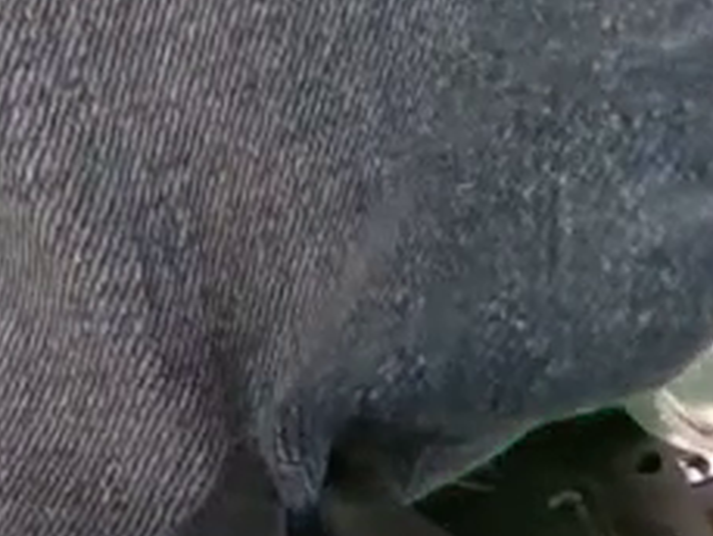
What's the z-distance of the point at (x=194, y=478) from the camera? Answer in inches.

4.6 inches

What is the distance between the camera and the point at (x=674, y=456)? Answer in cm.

17.9 centimeters

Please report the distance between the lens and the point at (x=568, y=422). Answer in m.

0.185 meters

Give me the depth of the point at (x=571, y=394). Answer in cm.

11.4 centimeters

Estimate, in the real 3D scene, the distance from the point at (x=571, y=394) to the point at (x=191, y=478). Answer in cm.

4.4 centimeters

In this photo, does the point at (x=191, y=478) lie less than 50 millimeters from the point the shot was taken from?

no

